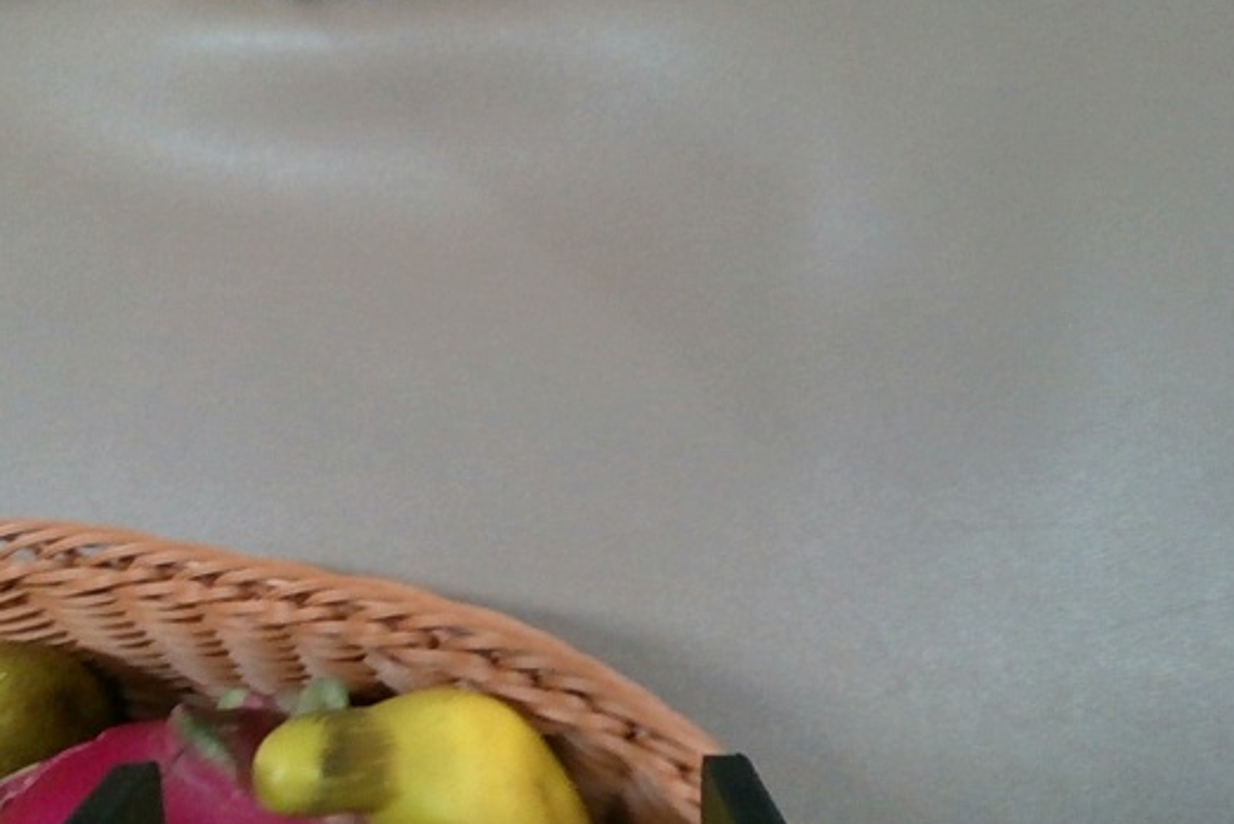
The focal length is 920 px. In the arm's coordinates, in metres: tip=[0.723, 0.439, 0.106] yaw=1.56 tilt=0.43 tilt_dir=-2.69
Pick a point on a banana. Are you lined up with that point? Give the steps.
Banana: pixel (458, 785)
Where the gripper would land: (461, 768)
Error right in the picture ≈ -0.001 m
Error up in the picture ≈ -0.003 m
Picture right, in the arm's axes = (cos(yaw), sin(yaw)) = (cos(1.56), sin(1.56)) = (0.011, 1.000)
Picture up, in the arm's axes = (-sin(yaw), cos(yaw)) = (-1.000, 0.011)
Move = error right × picture right + error up × picture up = -0.001 × (0.011, 1.000) + (-0.003) × (-1.000, 0.011) = (0.003, -0.001) m
Goal = tip + move = (0.723, 0.439) + (0.003, -0.001) = (0.726, 0.438) m
Distance to move = √(0.003² + (-0.001)²) = 0.003 m
Lined up (within 0.02 m)? 0.003 < 0.02, so yes
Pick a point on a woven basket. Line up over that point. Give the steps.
Woven basket: pixel (182, 619)
Where the gripper would land: (461, 768)
Error right in the picture ≈ -0.082 m
Error up in the picture ≈ 0.035 m
Picture right, in the arm's axes = (cos(yaw), sin(yaw)) = (cos(1.56), sin(1.56)) = (0.011, 1.000)
Picture up, in the arm's axes = (-sin(yaw), cos(yaw)) = (-1.000, 0.011)
Move = error right × picture right + error up × picture up = -0.082 × (0.011, 1.000) + 0.035 × (-1.000, 0.011) = (-0.036, -0.082) m
Goal = tip + move = (0.723, 0.439) + (-0.036, -0.082) = (0.687, 0.357) m
Distance to move = √((-0.036)² + (-0.082)²) = 0.090 m
Lined up before the move (within 0.02 m)? 0.090 ≥ 0.02, so no
